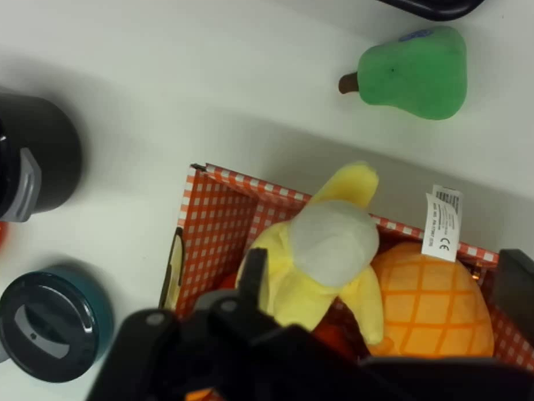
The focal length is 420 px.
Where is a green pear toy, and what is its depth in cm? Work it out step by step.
Location: (408, 78)
Endpoints: (363, 54), (467, 80)
Apparent span = √((467 - 363)² + (80 - 54)²) = 107 px
True span ≈ 7.9 cm
Distance = focal length × true span / apparent span = 420 × 7.9 / 107 = 31.0 cm
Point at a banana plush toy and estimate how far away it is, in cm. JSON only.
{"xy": [321, 246], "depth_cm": 22.9}
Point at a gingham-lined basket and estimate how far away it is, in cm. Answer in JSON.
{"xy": [234, 203], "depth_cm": 35.0}
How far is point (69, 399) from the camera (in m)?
0.461
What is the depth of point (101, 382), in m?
0.088
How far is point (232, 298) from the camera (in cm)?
12.0
